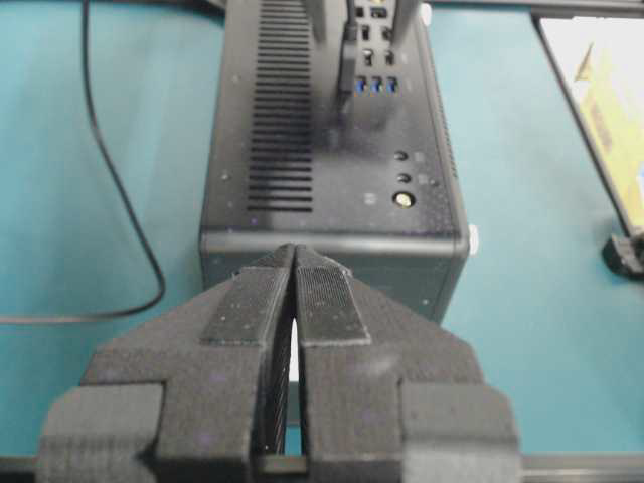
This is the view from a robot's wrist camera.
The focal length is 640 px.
Comparing the spot at pixel (527, 112) and the spot at pixel (631, 414), the more distant object is the spot at pixel (527, 112).
The depth at the spot at pixel (408, 42) is 376 mm.
The spot at pixel (527, 112) and the spot at pixel (631, 414) sit about 326 mm from each other.
Between the spot at pixel (224, 166) and the spot at pixel (33, 169), the nearer to the camera turns out to be the spot at pixel (224, 166).
Taking the spot at pixel (605, 417) as the reference, the spot at pixel (461, 166) is farther away by 149 mm.
The distance of the spot at pixel (461, 166) from the spot at pixel (33, 169) is about 384 mm.
